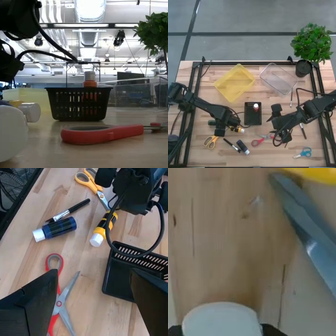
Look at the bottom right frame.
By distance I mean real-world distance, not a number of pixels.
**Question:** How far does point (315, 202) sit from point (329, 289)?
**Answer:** Estimated: 3.2 centimetres.

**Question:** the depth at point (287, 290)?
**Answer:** It's 11.2 centimetres away.

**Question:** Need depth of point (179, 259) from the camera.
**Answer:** That's 9.9 centimetres.

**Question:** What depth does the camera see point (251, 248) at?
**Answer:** Around 10.3 centimetres.

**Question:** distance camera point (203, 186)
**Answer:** About 9.1 centimetres from the camera.

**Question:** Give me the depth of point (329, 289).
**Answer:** 11.0 centimetres, roughly.

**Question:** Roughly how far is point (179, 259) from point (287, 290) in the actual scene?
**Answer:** ~4.1 centimetres

